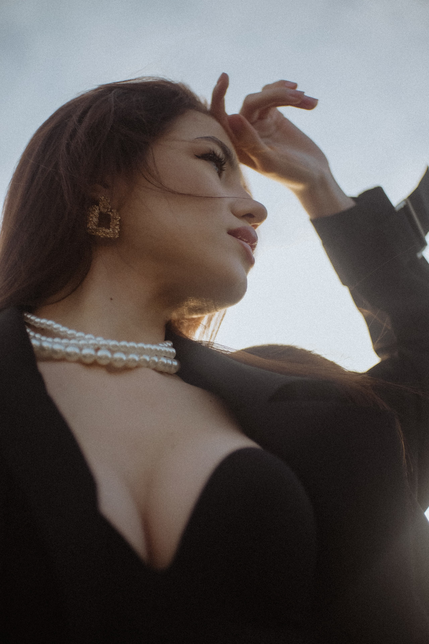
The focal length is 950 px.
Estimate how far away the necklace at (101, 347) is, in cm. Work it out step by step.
Endpoints: (28, 335), (179, 364)
Physical size ≈ 13.2 cm
Size in pixels = √((179 - 28)² + (364 - 335)²) = 154 px
Depth = focal length × physical size / size in pixels = 950 × 13.2 / 154 = 81.4 cm
